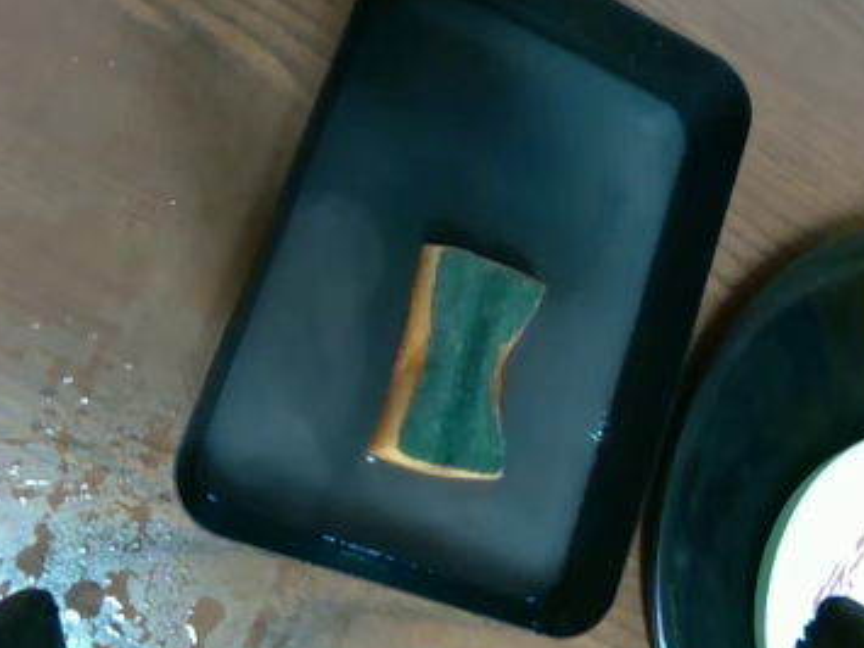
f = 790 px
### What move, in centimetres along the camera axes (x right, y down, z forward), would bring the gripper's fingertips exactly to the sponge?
1.7, -5.9, 23.2

